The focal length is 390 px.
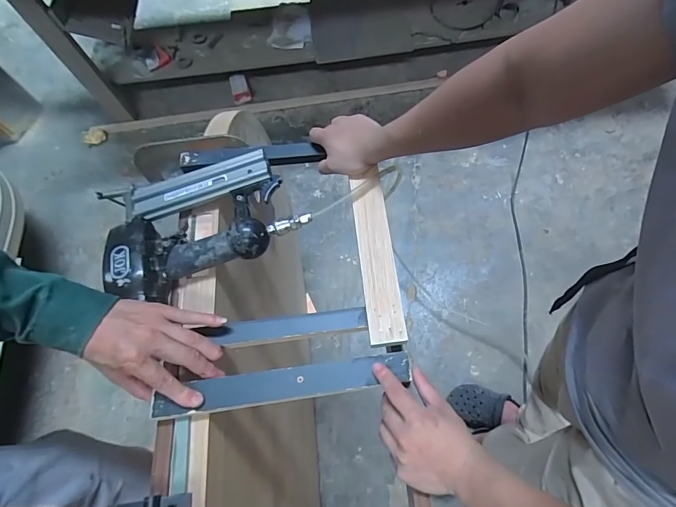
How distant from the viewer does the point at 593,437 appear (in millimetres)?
432

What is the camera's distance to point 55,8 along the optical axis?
1320mm

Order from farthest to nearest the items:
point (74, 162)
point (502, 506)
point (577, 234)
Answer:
point (74, 162) > point (577, 234) > point (502, 506)

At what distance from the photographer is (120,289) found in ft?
1.612

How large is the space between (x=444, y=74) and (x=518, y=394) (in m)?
1.318

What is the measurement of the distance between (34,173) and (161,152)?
1412 millimetres

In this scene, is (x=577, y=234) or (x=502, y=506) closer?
(x=502, y=506)

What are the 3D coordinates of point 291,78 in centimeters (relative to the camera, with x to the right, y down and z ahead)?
(-19.0, -76.6, 172.4)

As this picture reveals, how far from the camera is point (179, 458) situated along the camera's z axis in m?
0.440

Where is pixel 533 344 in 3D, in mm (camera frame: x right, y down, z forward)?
(629, 292, 1180)

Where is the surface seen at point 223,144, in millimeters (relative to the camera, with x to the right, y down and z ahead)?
(-172, -167, 616)

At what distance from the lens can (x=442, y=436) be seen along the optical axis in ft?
1.260

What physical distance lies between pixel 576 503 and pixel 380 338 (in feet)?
1.016

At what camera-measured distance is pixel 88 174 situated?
1690 mm

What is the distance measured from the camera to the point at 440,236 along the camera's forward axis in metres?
1.384

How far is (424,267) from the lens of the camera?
1.342 metres

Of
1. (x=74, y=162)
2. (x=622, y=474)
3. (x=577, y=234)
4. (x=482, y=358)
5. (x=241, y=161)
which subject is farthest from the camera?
(x=74, y=162)

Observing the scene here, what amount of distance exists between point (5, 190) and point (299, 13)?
1292 millimetres

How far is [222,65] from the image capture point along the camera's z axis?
66.10 inches

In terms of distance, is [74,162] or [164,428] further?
[74,162]

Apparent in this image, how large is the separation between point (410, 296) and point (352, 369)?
88.3 centimetres

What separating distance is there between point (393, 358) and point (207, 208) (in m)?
0.342

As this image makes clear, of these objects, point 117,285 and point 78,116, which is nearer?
point 117,285
